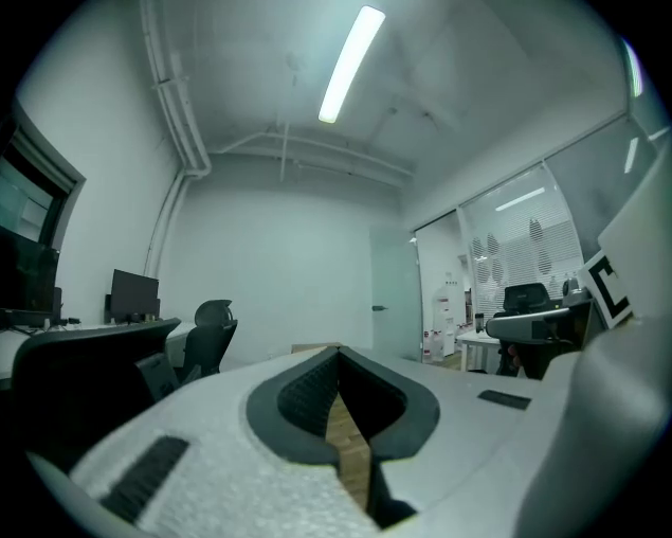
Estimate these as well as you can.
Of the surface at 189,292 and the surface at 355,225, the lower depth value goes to the surface at 189,292.
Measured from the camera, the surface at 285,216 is 7.4 ft away.
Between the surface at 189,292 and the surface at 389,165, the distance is 12.1 ft.
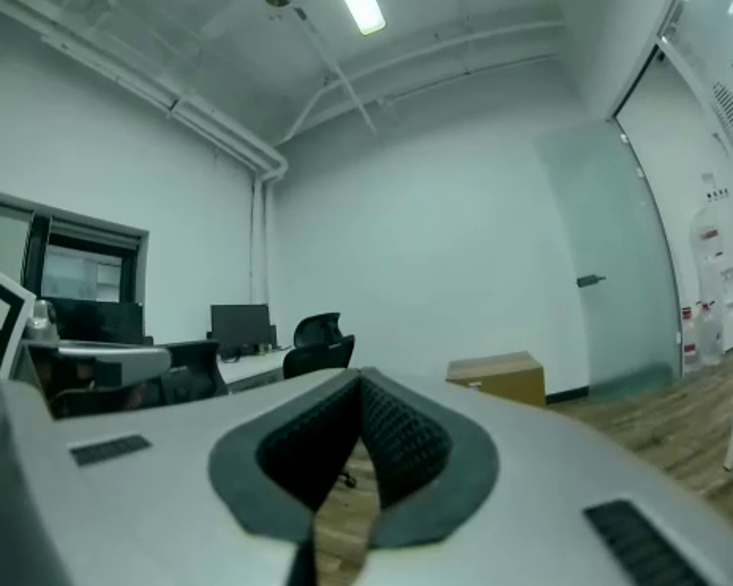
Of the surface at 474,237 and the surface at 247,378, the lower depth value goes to the surface at 247,378.
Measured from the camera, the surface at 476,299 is 6.6 ft away.
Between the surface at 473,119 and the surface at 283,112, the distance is 7.6 ft.
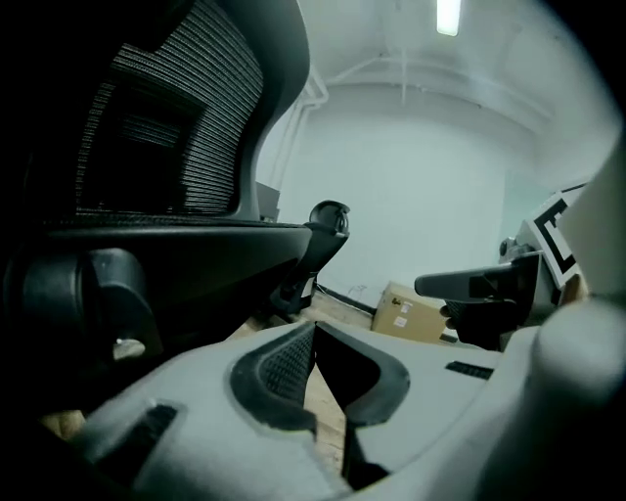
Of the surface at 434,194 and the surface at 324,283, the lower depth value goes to the surface at 434,194.
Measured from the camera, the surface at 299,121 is 6.2 ft away.
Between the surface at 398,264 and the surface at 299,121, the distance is 8.4 ft.
